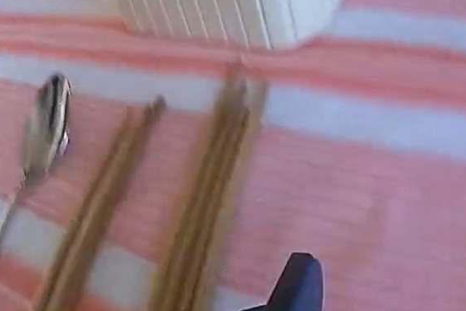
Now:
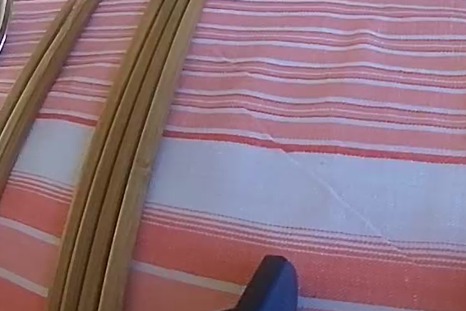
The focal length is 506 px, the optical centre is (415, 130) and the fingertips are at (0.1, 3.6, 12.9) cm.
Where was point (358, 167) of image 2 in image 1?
out of view
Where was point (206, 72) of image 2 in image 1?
[252, 226]
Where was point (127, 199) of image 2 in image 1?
out of view
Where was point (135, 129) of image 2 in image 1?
[193, 276]
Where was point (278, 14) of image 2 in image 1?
[315, 171]
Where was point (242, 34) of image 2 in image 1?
[283, 188]
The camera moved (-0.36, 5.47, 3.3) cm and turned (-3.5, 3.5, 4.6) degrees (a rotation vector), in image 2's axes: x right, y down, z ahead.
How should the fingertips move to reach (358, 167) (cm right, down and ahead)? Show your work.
Match in image 1: out of view, so can't triangulate
Estimated depth ≈ 14.2 cm
Right of the camera = (x − centre x) × depth / focal length = (358 − 415) × 14.2 / 506 = -1.6 cm
Down from the camera = (y − centre y) × depth / focal length = (167 − 130) × 14.2 / 506 = 1.0 cm
From the fingertips = (right, down, depth) − fingertips = (-1.6, 1.0, 14.2) − (0.1, 3.6, 12.9) = (-1.7, -2.6, 1.3) cm
Is that point where the fingertips would close? no
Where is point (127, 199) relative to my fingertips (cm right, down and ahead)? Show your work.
Match in image 1: out of view, so can't triangulate
Estimated depth ≈ 13.3 cm
Right of the camera ≈ -8.6 cm
Down from the camera ≈ 2.1 cm
From the fingertips = (right, down, depth) − fingertips = (-8.6, 2.1, 13.3) − (0.1, 3.6, 12.9) = (-8.7, -1.5, 0.4) cm
Is that point where the fingertips would close? no
